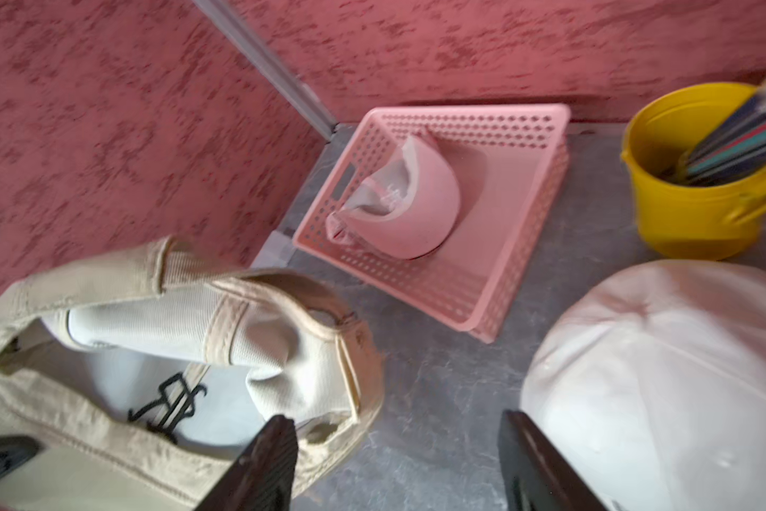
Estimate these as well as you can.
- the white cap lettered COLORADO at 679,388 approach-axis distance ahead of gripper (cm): 8.5
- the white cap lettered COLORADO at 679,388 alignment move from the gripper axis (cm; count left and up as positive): [-16.4, -8.1]
